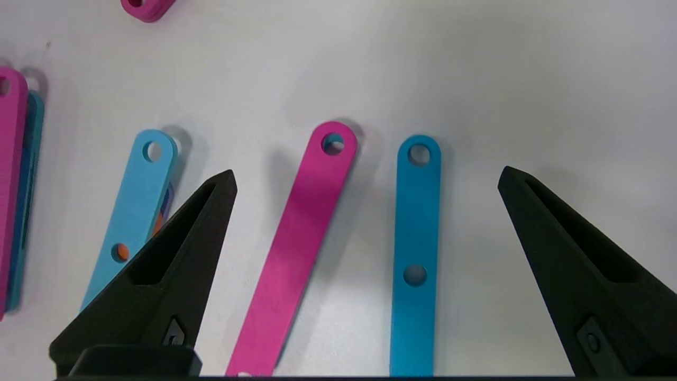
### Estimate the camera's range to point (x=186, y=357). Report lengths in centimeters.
6.2

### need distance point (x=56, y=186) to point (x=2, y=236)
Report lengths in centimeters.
3.2

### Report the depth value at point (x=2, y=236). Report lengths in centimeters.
16.5

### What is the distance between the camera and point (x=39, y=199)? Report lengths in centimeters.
17.5

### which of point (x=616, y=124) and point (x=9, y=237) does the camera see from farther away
point (x=9, y=237)

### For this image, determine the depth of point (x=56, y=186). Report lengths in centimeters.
17.3

